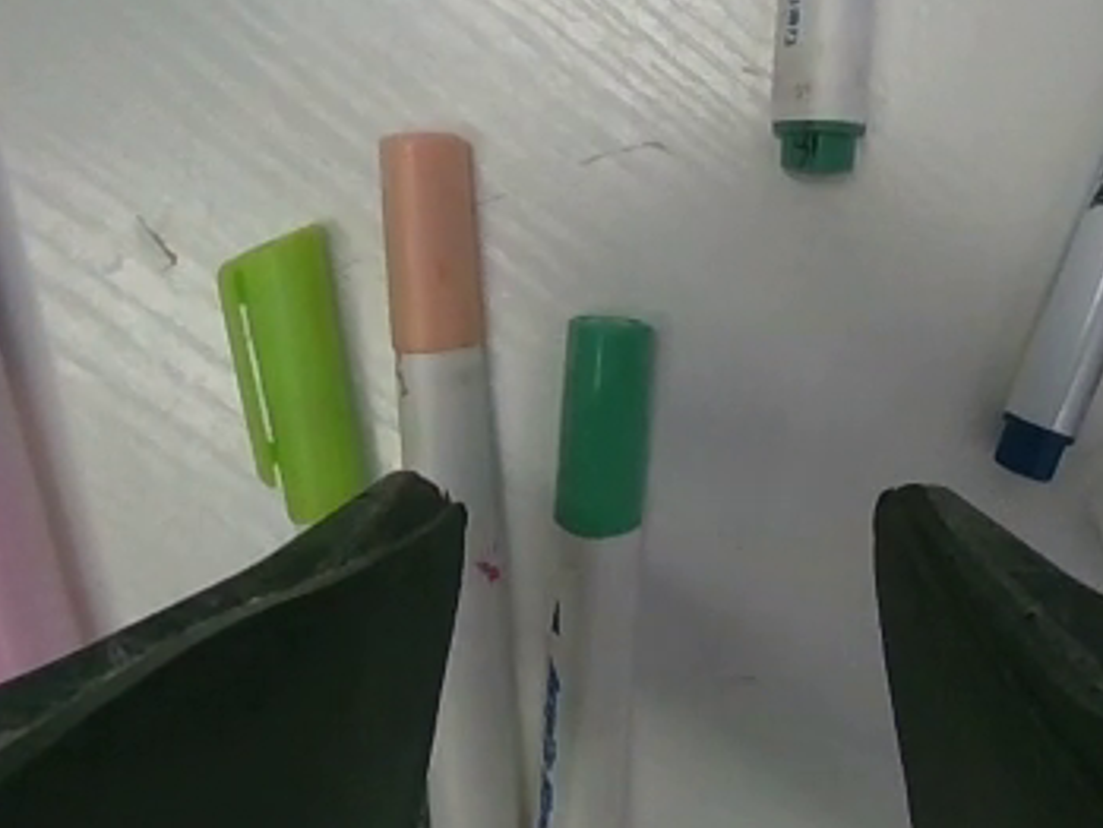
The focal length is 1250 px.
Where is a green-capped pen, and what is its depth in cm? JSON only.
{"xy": [586, 709], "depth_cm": 18.5}
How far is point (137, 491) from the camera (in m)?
0.185
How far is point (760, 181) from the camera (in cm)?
17.8
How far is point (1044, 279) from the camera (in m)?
0.178
